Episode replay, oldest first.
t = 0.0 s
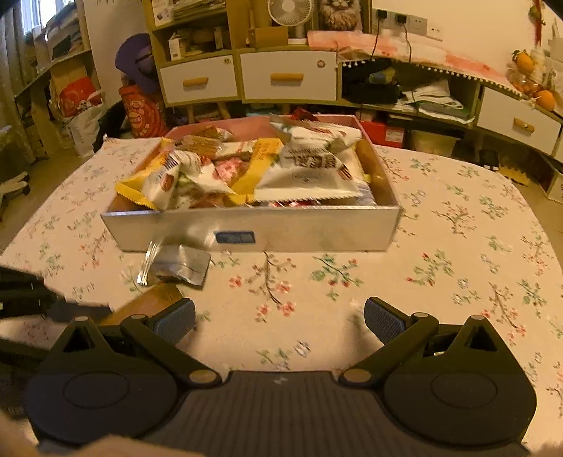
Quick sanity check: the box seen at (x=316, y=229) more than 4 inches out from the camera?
Yes
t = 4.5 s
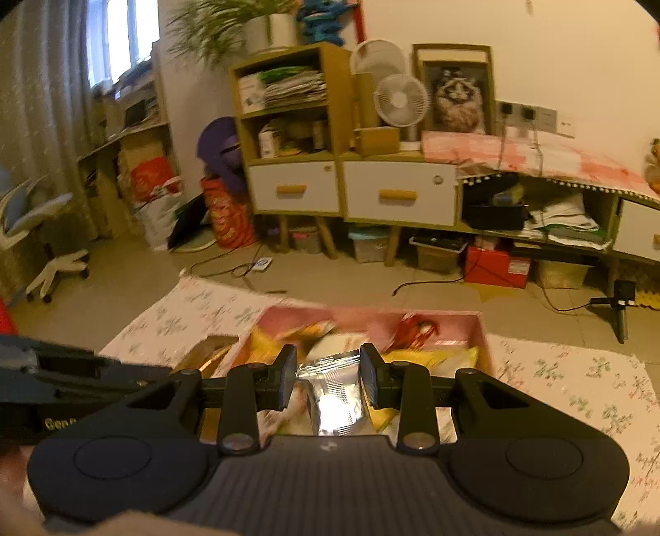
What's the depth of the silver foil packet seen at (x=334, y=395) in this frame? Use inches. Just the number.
5.4
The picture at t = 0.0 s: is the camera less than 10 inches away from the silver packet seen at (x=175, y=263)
Yes
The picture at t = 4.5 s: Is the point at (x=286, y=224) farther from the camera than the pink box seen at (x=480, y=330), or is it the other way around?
point at (x=286, y=224)
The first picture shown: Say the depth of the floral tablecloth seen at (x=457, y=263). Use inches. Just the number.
7.6
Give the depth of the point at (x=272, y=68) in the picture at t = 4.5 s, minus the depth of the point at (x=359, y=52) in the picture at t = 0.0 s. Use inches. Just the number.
7.8
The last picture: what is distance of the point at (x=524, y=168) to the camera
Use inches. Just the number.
28.2
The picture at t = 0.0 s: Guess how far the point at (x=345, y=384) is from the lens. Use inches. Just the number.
2.1
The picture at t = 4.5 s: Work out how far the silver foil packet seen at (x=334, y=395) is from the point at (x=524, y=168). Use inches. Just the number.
35.3
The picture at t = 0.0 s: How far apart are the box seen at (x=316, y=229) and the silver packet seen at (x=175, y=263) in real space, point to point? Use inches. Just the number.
4.4
